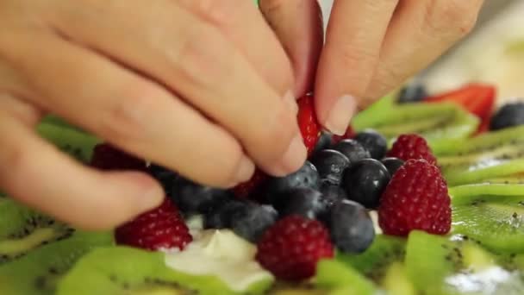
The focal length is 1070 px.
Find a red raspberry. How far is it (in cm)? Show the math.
Pixel: (294, 247)
Opposite edges: (257, 260), (328, 236)
Apparent size = sqrt((328 - 257)^2 + (260 - 236)^2) = 75 px
Actual size: about 1.8 cm
Distance = focal length * actual size / apparent size = 1070 * 1.8 / 75 = 25.7 cm
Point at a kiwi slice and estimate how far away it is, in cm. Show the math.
Pixel: (420, 121)
Opposite edges: (353, 121), (477, 122)
Apparent size = sqrt((477 - 353)^2 + (122 - 121)^2) = 124 px
Actual size: about 4.9 cm
Distance = focal length * actual size / apparent size = 1070 * 4.9 / 124 = 42.3 cm
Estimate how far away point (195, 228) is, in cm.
28.9
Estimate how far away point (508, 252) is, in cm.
29.5
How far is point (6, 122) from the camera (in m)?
0.237
